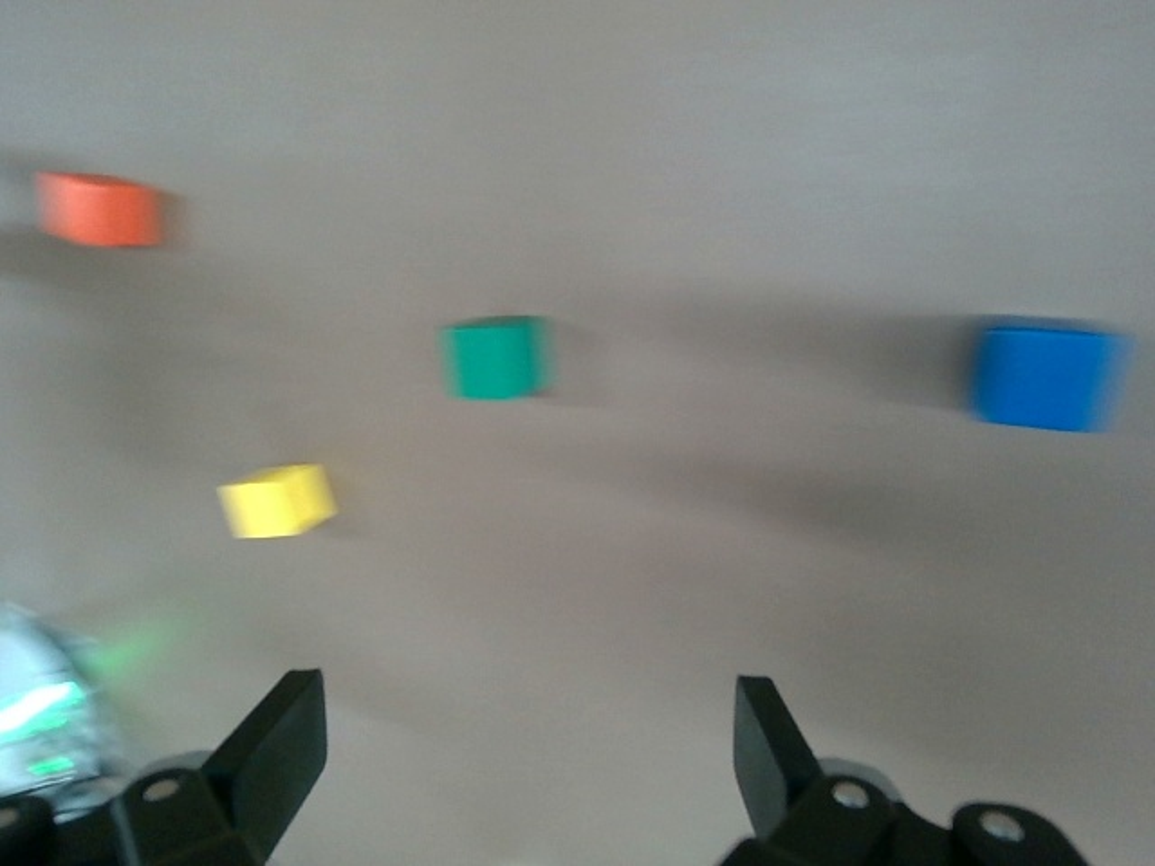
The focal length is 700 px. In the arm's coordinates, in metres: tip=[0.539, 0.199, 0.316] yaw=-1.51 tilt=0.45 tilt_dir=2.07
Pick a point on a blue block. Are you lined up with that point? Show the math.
Blue block: pixel (1049, 377)
Where the gripper would land: (759, 390)
Error right in the picture ≈ 0.146 m
Error up in the picture ≈ 0.029 m
Picture right, in the arm's axes = (cos(yaw), sin(yaw)) = (cos(-1.51), sin(-1.51)) = (0.061, -0.998)
Picture up, in the arm's axes = (-sin(yaw), cos(yaw)) = (0.998, 0.061)
Move = error right × picture right + error up × picture up = 0.146 × (0.061, -0.998) + 0.029 × (0.998, 0.061) = (0.038, -0.144) m
New position = tip + move = (0.539, 0.199) + (0.038, -0.144) = (0.577, 0.055) m
Length of the move = √(0.038² + (-0.144)²) = 0.149 m
Lined up (within 0.02 m)? 0.149 ≥ 0.02, so no
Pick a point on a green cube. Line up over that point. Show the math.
Green cube: pixel (495, 356)
Where the gripper would land: (759, 390)
Error right in the picture ≈ -0.162 m
Error up in the picture ≈ 0.021 m
Picture right, in the arm's axes = (cos(yaw), sin(yaw)) = (cos(-1.51), sin(-1.51)) = (0.061, -0.998)
Picture up, in the arm's axes = (-sin(yaw), cos(yaw)) = (0.998, 0.061)
Move = error right × picture right + error up × picture up = -0.162 × (0.061, -0.998) + 0.021 × (0.998, 0.061) = (0.011, 0.163) m
New position = tip + move = (0.539, 0.199) + (0.011, 0.163) = (0.550, 0.362) m
Length of the move = √(0.011² + 0.163²) = 0.163 m
Lined up before moving (within 0.02 m)? 0.163 ≥ 0.02, so no
